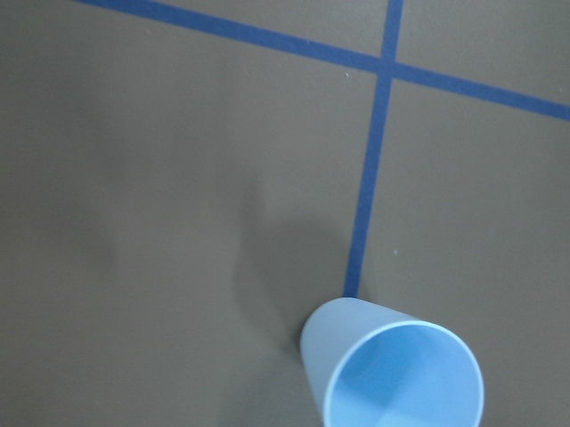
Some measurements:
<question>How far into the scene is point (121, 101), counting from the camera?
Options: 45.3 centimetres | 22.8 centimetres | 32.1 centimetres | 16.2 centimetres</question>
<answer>22.8 centimetres</answer>
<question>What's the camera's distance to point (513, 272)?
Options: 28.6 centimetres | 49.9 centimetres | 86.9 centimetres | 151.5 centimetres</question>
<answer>28.6 centimetres</answer>
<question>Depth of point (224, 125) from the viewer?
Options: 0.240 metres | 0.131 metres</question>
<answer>0.240 metres</answer>
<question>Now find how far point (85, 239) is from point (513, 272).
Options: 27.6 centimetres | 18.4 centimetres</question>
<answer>27.6 centimetres</answer>
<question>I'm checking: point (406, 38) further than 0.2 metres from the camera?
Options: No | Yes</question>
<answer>Yes</answer>
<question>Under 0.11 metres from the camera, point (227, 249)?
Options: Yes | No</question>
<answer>No</answer>
